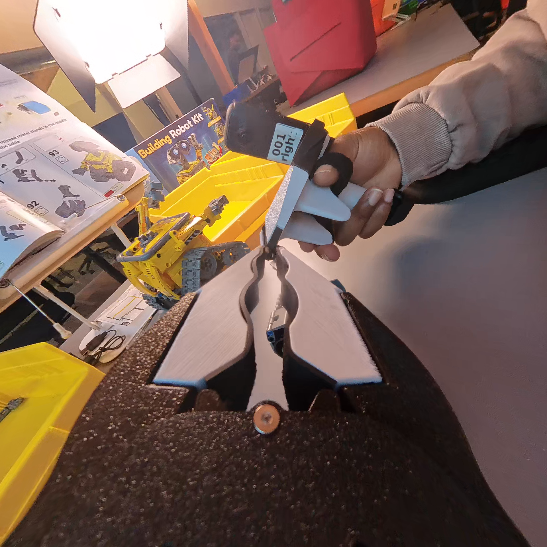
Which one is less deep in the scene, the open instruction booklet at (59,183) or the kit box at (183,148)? The open instruction booklet is nearer the lens.
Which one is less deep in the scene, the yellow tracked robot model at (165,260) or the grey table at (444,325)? The grey table is nearer the lens.
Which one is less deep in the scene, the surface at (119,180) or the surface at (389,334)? The surface at (389,334) is nearer the lens.
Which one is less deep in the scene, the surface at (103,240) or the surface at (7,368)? The surface at (7,368) is nearer the lens.
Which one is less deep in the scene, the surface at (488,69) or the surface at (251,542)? The surface at (251,542) is nearer the lens.
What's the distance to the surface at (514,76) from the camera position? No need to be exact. I'd estimate 22 centimetres.
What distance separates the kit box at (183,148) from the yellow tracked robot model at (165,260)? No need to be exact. Looks like 48 centimetres.
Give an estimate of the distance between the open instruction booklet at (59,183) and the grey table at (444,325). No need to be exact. 52 centimetres
